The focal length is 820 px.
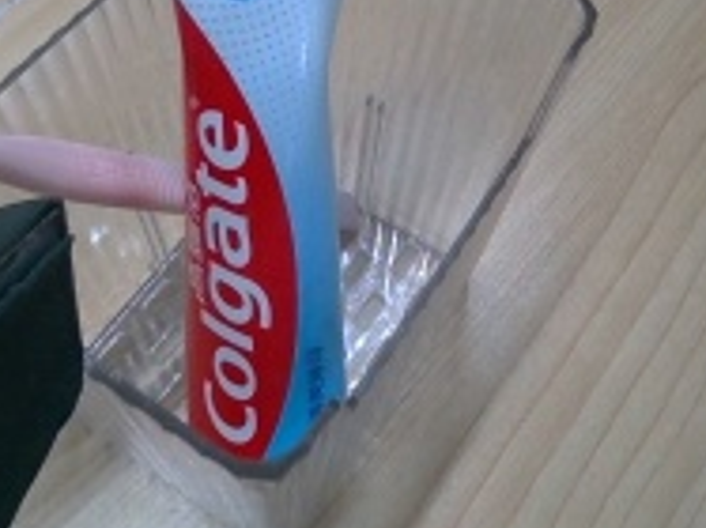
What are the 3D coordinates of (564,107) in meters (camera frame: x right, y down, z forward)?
(0.072, -0.053, 0.278)

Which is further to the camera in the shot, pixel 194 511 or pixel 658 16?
pixel 658 16

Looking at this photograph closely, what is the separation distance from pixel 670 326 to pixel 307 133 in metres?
0.14

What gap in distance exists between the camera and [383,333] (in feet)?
0.77

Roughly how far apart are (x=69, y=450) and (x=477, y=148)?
130mm

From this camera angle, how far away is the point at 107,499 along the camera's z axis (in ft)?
0.69

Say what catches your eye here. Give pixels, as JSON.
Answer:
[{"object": "clear plastic cup", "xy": [496, 69]}]

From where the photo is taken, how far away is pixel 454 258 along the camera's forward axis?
5.91 inches

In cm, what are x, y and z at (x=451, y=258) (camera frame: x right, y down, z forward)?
(1.8, -0.1, 15.0)

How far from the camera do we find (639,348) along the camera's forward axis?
0.774 feet

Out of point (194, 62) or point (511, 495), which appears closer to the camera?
point (194, 62)

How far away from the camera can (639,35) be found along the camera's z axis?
29.6 cm

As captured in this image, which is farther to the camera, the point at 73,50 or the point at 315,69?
the point at 73,50

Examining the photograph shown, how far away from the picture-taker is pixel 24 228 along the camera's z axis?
0.299ft

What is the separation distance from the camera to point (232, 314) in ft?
0.53

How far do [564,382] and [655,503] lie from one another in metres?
0.04

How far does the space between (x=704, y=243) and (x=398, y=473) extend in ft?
0.40

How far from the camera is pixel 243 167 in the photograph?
0.489 feet
